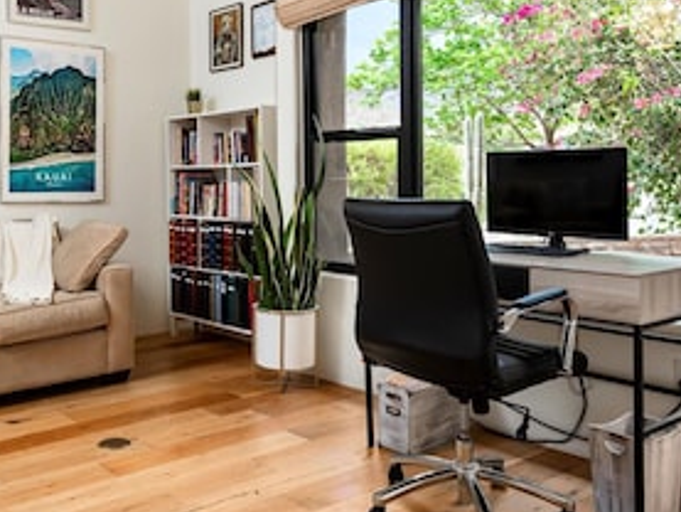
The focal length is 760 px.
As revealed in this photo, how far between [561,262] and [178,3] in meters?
3.61

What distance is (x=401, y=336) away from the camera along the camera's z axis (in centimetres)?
257

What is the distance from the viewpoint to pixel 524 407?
3507 mm

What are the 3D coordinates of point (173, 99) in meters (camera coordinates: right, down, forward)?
(-1.22, -1.13, 5.31)

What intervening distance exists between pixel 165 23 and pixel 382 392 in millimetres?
3239

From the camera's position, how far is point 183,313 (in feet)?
17.0

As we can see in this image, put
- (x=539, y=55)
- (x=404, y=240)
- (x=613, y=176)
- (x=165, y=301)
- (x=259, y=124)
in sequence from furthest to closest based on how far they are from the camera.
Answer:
1. (x=165, y=301)
2. (x=259, y=124)
3. (x=539, y=55)
4. (x=613, y=176)
5. (x=404, y=240)

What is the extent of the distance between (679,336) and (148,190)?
3430 mm

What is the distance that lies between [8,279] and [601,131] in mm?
3057

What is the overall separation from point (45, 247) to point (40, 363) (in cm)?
69

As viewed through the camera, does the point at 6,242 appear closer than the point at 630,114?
No

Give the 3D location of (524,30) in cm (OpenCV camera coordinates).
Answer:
(84, -106, 364)

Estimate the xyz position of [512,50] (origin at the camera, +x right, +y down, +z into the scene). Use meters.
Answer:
(0.79, -0.98, 3.69)

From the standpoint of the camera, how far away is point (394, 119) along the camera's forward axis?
398 cm

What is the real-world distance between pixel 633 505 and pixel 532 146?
1618 mm

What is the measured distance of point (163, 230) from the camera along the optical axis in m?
5.33

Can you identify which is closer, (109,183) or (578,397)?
(578,397)

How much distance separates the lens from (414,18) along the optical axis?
3781 mm

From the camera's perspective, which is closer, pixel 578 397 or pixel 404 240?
pixel 404 240

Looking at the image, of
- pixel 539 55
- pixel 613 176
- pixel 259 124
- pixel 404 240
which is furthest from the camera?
pixel 259 124

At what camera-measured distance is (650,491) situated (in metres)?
2.67

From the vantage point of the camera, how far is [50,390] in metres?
3.98

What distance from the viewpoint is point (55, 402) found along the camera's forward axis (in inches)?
150
